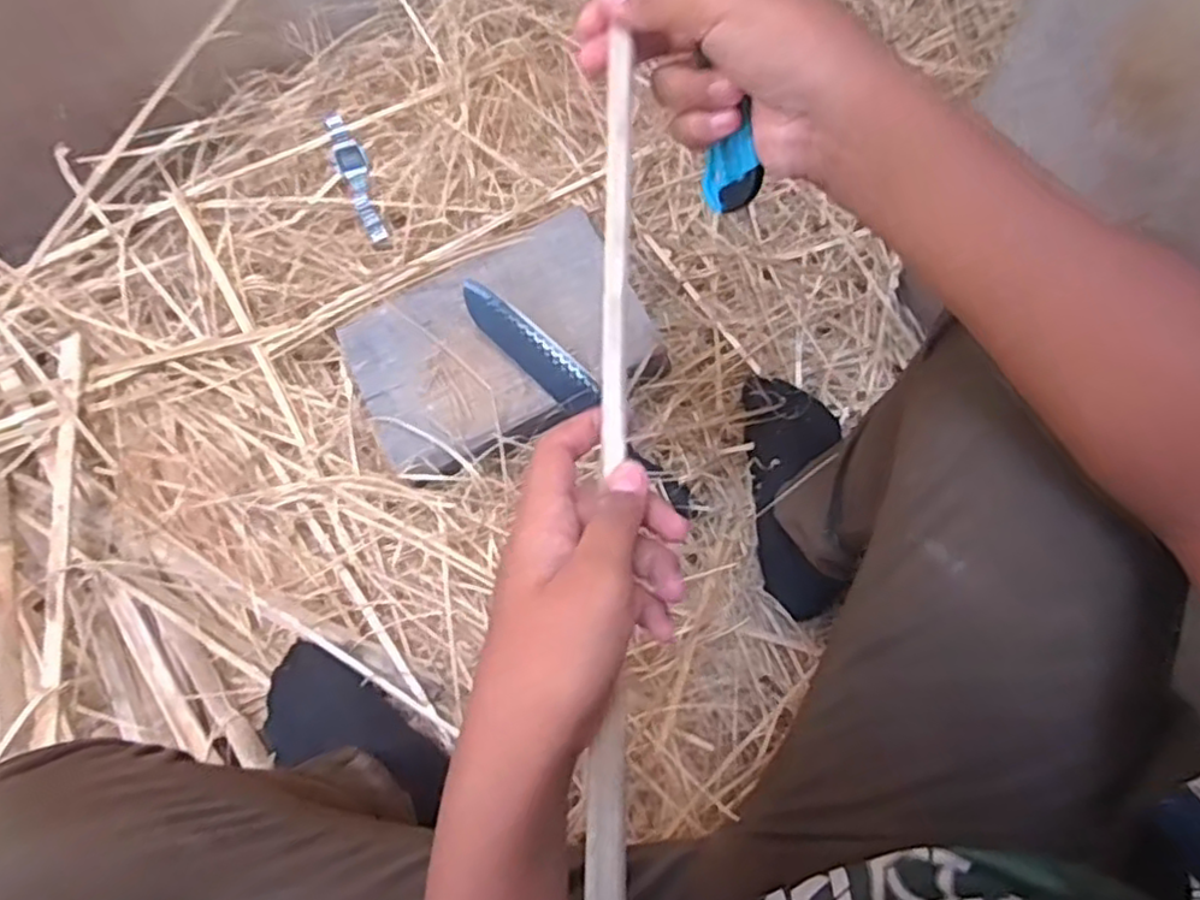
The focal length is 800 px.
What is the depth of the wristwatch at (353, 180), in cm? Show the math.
Endpoints: (330, 115), (387, 244)
True size ≈ 15.2 cm
Apparent size = √((387 - 330)² + (244 - 115)²) = 141 px
Depth = focal length · true size / apparent size = 800 · 15.2 / 141 = 86.2 cm
